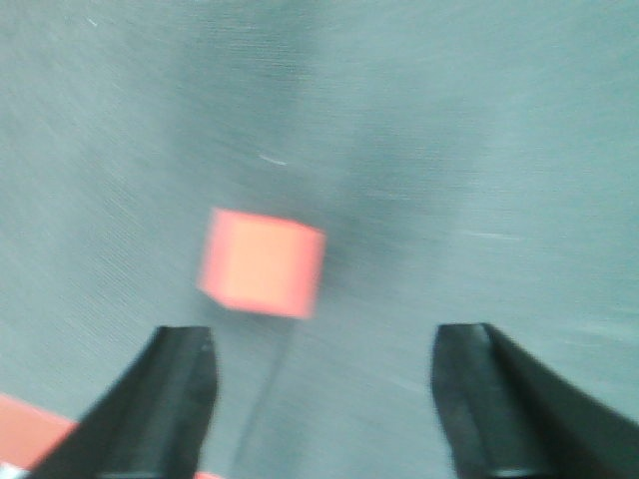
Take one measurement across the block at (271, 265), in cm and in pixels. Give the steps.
Physical size ≈ 5.3 cm
Opposite edges: (203, 254), (319, 274)
Apparent size = √((319 - 203)² + (274 - 254)²) = 118 px
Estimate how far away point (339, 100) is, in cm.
22.2
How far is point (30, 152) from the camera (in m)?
0.221
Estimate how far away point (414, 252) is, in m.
0.223
